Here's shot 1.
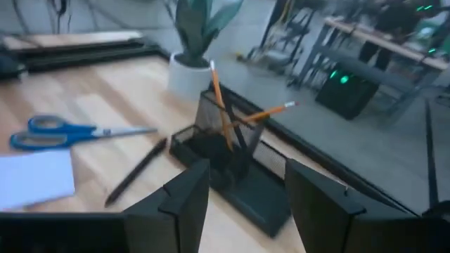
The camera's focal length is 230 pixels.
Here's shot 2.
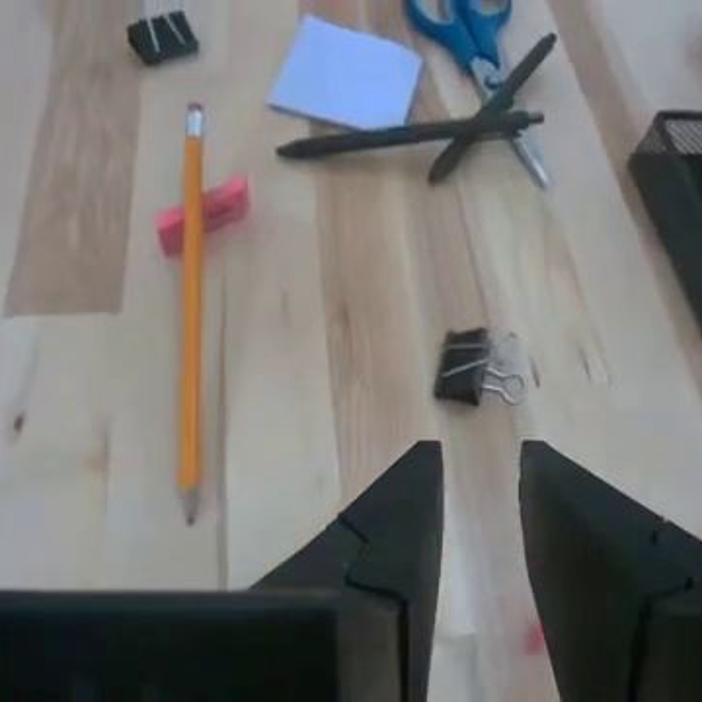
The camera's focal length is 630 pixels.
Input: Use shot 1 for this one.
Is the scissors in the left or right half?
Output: Left
